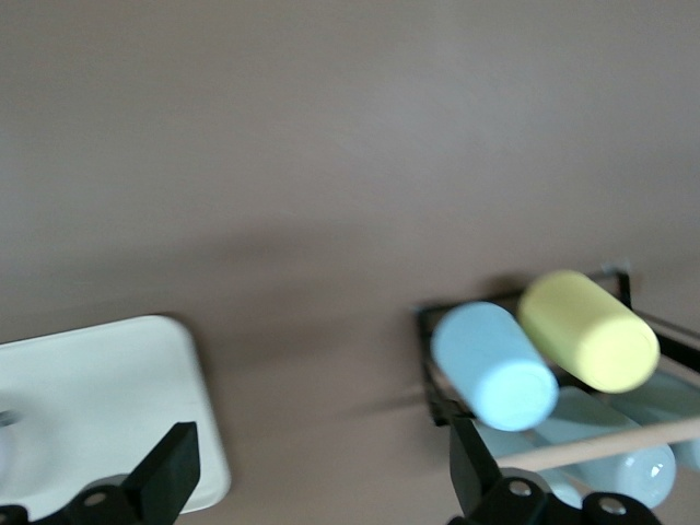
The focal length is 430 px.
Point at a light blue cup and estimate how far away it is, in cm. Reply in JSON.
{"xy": [492, 366], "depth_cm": 29.4}
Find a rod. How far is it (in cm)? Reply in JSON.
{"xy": [611, 444], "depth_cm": 28.2}
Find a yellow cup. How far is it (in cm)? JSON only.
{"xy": [591, 331], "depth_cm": 28.8}
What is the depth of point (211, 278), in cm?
41.7
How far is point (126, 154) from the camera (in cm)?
38.9
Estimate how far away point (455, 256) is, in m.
0.433
